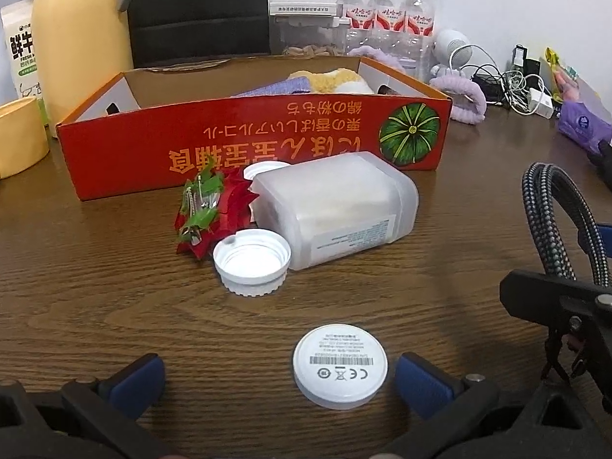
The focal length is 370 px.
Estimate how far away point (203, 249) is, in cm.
19.5
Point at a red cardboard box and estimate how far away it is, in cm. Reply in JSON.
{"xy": [151, 126], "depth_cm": 24.2}
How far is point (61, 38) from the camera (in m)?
0.322
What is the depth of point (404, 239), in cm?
22.9
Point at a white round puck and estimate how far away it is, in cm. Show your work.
Location: (341, 366)
Opposite edges: (293, 366), (387, 366)
Size in pixels = 387 - 293 = 94 px
Physical size ≈ 4.0 cm
Distance from the camera = focal length · physical size / size in pixels = 370 · 4.0 / 94 = 15.7 cm
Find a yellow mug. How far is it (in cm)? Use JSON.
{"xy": [8, 139], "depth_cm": 31.1}
